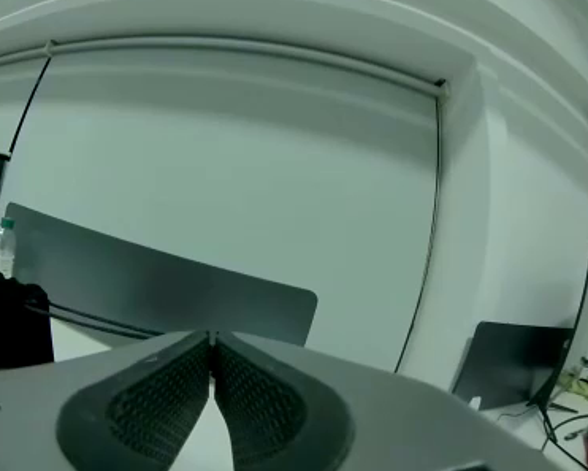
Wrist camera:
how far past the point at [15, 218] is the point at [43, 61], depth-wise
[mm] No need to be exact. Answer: 231mm
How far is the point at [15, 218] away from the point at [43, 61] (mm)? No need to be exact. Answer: 987mm
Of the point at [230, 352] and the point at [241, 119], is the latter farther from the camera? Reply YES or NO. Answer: YES
